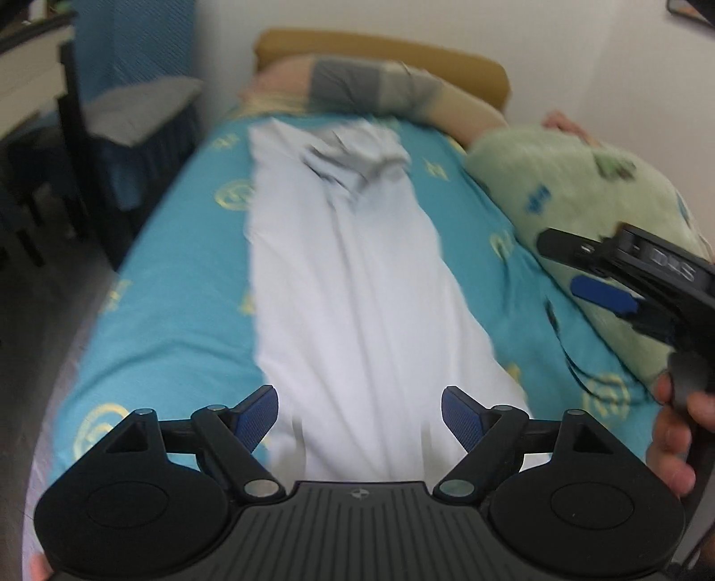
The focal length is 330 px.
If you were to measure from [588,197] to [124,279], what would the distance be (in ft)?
2.191

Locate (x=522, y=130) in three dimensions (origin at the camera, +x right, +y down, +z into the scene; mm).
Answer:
(299, -336, 496)

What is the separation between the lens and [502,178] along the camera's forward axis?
0.500 meters

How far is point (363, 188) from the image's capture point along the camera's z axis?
46.7 centimetres

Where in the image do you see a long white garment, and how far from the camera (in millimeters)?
(353, 286), 342 millimeters

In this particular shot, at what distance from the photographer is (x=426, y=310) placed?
0.316m

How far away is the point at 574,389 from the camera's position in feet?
1.176

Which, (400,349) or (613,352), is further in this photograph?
(613,352)

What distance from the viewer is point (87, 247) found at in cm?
83.8

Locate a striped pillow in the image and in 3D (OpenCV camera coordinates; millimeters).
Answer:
(384,90), at (58, -524, 658)

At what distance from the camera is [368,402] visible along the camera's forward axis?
0.260 metres

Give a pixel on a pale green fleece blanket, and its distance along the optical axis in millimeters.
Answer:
(590, 197), 403 millimeters

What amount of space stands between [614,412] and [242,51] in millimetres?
1396

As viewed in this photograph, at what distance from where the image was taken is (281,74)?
0.627 m

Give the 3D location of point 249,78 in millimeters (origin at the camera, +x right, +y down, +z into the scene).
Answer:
(-402, -845, 937)

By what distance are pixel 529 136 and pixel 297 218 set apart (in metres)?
0.440

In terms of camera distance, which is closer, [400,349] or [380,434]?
[380,434]

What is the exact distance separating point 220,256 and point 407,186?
293 mm

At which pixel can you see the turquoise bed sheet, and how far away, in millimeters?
[179,286], 331 millimeters

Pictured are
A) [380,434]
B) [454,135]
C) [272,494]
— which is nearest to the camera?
[272,494]

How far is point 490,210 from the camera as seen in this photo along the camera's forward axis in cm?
53.6
